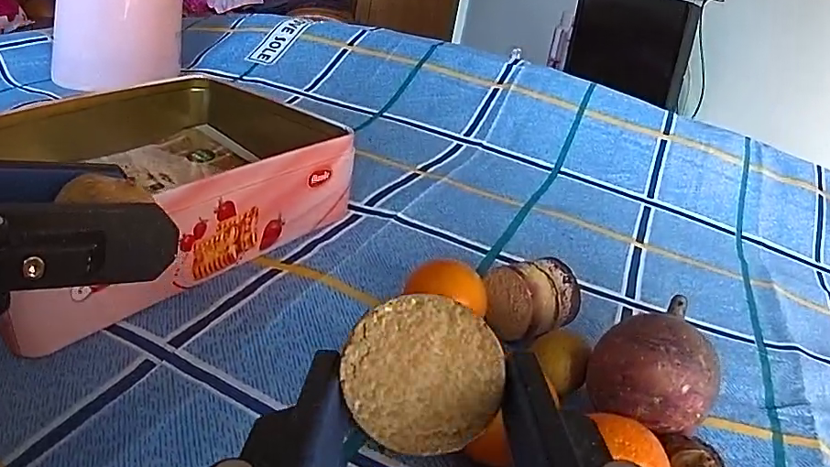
Prompt: Before the grasp: does the halved passion fruit at (421, 374) fit within a 8cm grip aperture?
Response: Yes

Prompt: How far is the tin at (268, 223) from me, looking through this camera, in centimetres? Roughly is fine.
Response: 26cm

Prompt: Of the whole purple passion fruit at (655, 370) and the blue checked cloth at (690, 178), which sits deeper in the scene?
Response: The blue checked cloth

